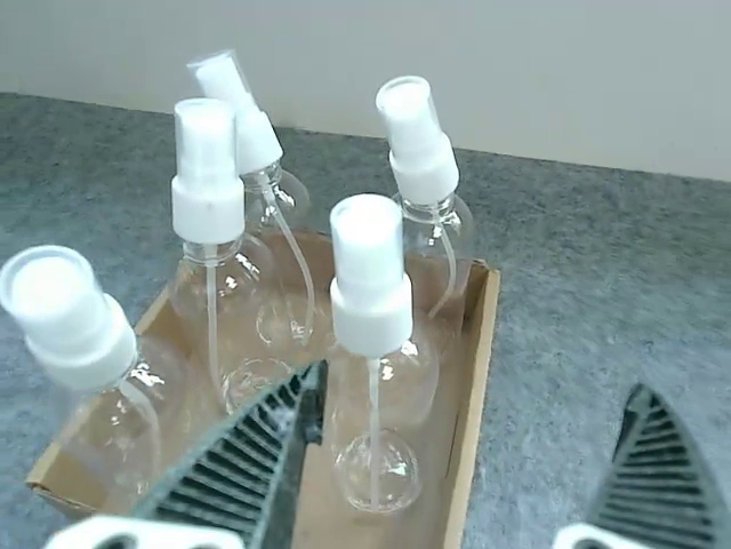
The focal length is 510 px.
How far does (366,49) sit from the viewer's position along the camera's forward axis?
363mm

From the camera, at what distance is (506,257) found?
1.034 feet

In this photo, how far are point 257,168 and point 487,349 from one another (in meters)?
0.119

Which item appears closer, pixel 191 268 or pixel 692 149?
pixel 191 268

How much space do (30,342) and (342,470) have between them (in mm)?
142

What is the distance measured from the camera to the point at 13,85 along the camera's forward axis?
46.0 cm

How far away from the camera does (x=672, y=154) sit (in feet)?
1.191

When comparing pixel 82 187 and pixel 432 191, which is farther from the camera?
pixel 82 187

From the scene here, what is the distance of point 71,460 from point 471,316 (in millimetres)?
191

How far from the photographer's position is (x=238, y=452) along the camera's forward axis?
0.094 metres

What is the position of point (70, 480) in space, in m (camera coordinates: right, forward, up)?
(-0.116, 0.193, -0.077)

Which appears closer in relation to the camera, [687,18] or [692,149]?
[687,18]

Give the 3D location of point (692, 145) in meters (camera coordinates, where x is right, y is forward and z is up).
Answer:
(0.216, 0.355, 0.089)

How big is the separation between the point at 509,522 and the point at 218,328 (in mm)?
141

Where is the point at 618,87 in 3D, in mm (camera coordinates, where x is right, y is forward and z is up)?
(158, 340, 123)

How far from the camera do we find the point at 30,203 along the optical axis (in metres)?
0.356

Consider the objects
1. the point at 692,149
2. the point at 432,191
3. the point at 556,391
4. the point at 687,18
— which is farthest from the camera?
the point at 692,149

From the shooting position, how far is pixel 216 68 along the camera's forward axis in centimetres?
18.1

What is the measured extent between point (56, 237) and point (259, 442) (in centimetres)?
30.5

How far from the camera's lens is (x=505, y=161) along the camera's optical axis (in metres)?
0.385

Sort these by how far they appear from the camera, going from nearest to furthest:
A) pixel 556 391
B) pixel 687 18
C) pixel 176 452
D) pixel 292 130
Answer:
pixel 176 452
pixel 556 391
pixel 687 18
pixel 292 130

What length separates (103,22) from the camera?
0.398 m

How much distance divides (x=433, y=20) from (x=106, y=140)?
0.267m
